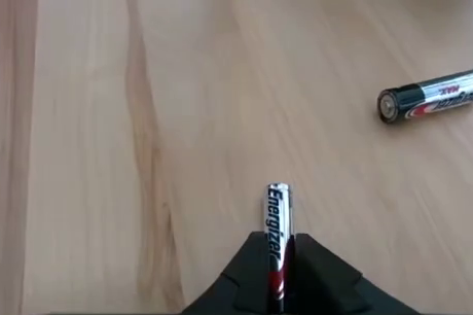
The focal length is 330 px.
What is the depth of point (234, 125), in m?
0.118
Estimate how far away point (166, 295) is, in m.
0.092
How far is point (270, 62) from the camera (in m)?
0.132
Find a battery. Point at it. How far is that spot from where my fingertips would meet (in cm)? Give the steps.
Where the fingertips would meet: pixel (282, 244), depth ~ 10.9 cm
Battery: pixel (410, 101), depth ~ 12.0 cm
Ahead = object depth - fingertip depth = 12.0 - 10.9 = 1.1 cm
Right of the fingertips ~ 4.8 cm
Down from the fingertips ~ -5.0 cm
Total distance = sqrt(ahead**2 + right**2 + down**2) = sqrt(1.1**2 + 4.8**2 + (-5.0)**2) = 7.0 cm
